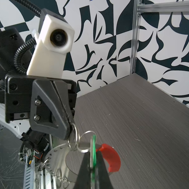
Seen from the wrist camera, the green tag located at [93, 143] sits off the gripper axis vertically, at 9 mm up.
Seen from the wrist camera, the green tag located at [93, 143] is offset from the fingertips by 2 mm right.
